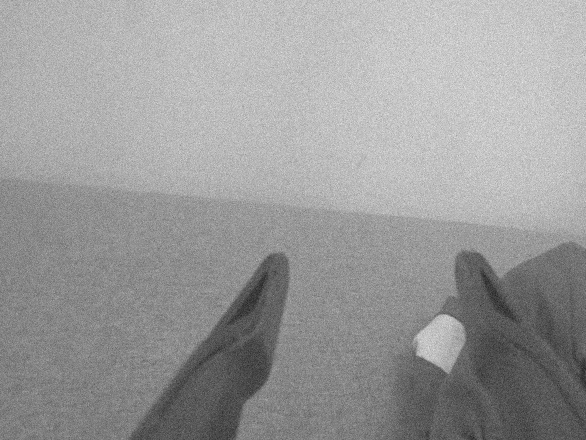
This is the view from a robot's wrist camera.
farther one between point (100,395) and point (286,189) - Point (286,189).
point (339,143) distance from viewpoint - 55.9 cm.
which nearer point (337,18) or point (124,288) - Point (124,288).
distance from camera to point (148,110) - 52.2 cm.
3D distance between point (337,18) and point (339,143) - 14.5 cm.
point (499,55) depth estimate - 51.8 cm.
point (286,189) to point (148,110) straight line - 18.6 cm.
